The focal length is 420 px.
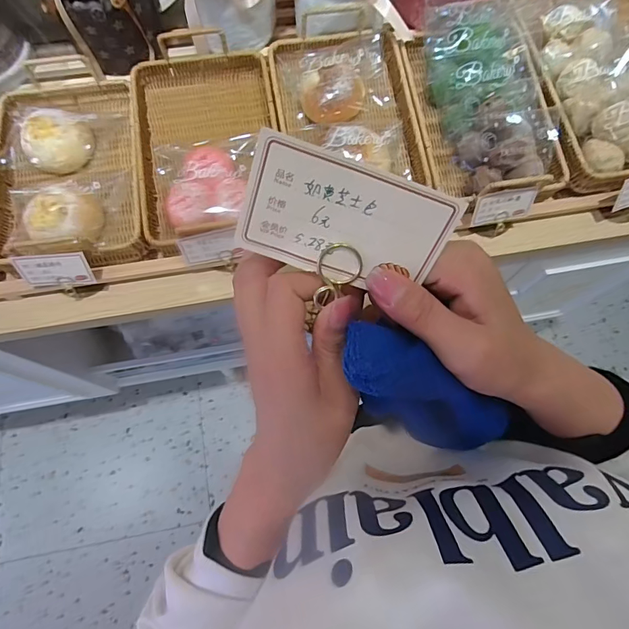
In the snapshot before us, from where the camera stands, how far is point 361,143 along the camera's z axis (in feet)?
1.941

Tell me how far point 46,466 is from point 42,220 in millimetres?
1024

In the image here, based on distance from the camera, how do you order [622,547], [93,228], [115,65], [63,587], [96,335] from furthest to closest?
1. [63,587]
2. [96,335]
3. [115,65]
4. [93,228]
5. [622,547]

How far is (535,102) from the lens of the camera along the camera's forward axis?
0.647m

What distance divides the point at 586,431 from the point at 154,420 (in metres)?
1.297

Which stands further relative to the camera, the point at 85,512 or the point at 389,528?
the point at 85,512

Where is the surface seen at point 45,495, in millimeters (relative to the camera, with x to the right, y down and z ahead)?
(-788, 531, 1238)

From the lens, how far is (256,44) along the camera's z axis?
674 mm

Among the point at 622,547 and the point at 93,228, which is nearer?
the point at 622,547

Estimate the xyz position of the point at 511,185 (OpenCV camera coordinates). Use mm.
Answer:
(270, -176, 578)

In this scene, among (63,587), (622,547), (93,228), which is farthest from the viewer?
(63,587)

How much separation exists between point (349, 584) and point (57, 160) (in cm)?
67.2

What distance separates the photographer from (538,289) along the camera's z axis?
1.437 metres

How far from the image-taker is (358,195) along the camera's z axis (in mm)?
179

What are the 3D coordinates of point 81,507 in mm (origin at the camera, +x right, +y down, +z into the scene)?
(-683, 568, 1241)

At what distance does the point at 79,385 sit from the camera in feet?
3.206

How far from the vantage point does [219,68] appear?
26.21 inches

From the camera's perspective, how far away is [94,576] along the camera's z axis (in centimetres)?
120.3

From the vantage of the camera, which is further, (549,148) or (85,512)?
(85,512)

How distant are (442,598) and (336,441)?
3.14 inches

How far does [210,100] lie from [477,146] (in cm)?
41.6

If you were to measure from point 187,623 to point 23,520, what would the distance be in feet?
4.202

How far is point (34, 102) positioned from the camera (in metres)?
0.662
